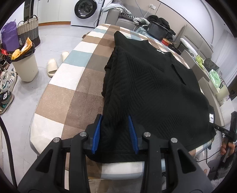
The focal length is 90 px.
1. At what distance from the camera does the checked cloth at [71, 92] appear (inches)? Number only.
6.6
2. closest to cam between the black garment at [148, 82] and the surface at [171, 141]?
surface at [171, 141]
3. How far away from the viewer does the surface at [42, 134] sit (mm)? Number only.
106
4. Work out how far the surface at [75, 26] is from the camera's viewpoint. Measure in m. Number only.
1.558
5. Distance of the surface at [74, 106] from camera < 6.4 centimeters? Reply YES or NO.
NO.
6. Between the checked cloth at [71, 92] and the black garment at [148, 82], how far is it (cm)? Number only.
16.2
